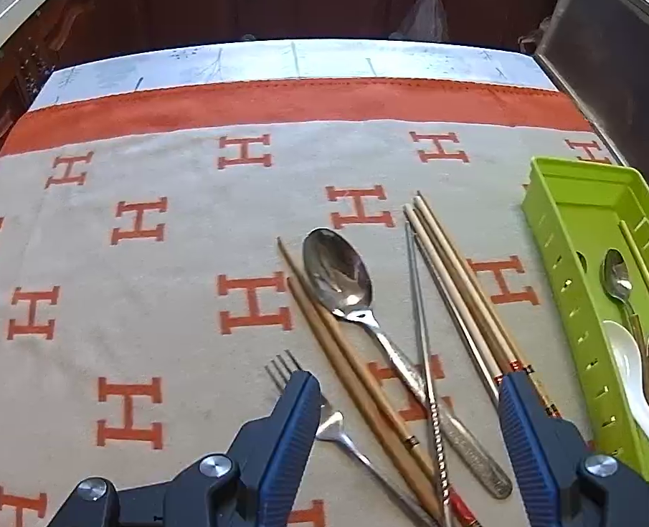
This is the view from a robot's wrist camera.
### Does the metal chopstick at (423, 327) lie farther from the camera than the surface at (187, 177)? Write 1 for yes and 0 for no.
0

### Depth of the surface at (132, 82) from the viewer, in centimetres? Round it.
I'd say 45 cm.

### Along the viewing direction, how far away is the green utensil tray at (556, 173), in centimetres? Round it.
I'd say 32 cm.

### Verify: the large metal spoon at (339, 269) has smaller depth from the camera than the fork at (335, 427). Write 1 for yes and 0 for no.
0

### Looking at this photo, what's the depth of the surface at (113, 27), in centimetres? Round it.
83 cm or so.

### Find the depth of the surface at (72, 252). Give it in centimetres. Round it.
It's about 31 cm away.

